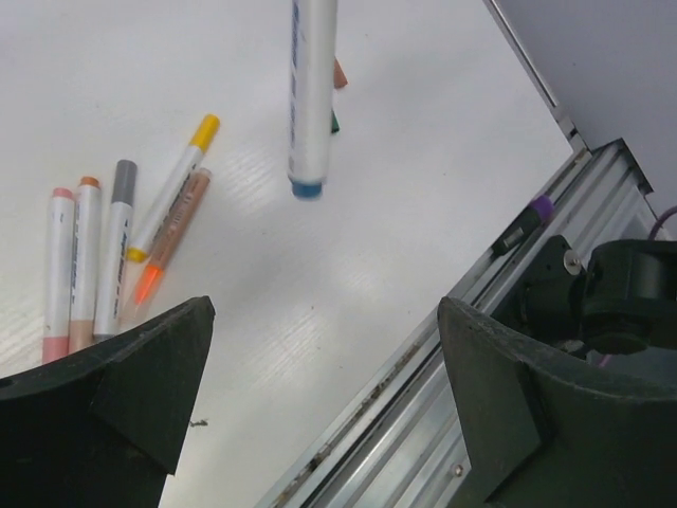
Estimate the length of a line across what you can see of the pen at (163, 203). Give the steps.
Real span ≈ 12.1 cm
Endpoints: (132, 260), (212, 116)
Apparent span = √((212 − 132)² + (260 − 116)²) = 165 px
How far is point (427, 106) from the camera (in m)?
0.423
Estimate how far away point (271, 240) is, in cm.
32.2
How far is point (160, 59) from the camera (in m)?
0.305
